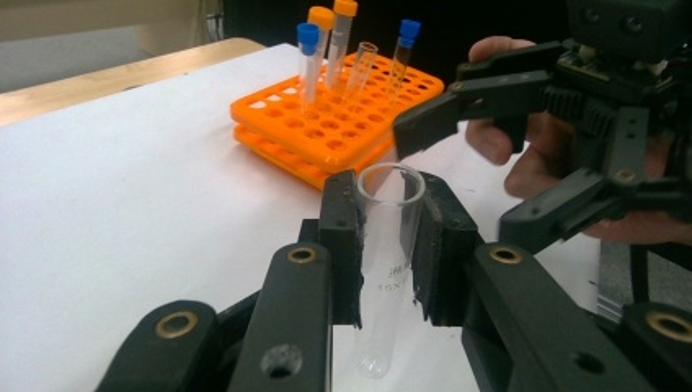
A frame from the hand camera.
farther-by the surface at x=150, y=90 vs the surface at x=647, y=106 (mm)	248
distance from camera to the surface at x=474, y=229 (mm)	77
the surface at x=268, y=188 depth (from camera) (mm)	309
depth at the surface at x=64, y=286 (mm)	212
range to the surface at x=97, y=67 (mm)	1727
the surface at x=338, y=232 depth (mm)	79
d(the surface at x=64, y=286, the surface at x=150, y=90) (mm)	262
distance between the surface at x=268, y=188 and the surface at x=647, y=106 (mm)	255
